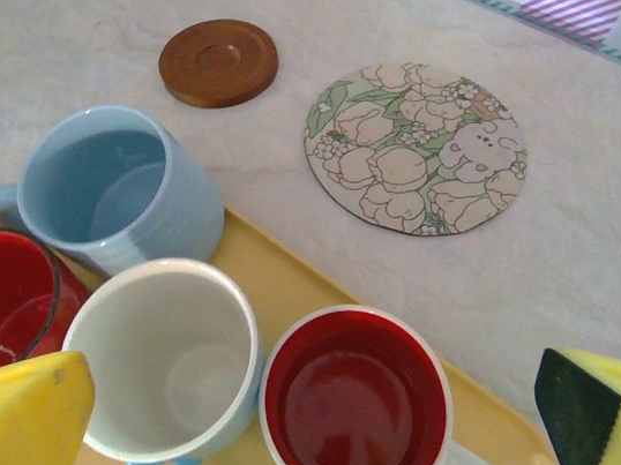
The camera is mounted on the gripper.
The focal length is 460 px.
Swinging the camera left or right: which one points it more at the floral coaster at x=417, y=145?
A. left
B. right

B

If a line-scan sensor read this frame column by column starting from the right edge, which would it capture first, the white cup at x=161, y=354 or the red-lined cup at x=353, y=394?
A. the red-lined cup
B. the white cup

A

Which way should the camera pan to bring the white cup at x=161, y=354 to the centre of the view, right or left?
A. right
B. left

B

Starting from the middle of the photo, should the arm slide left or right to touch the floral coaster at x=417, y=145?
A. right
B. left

A

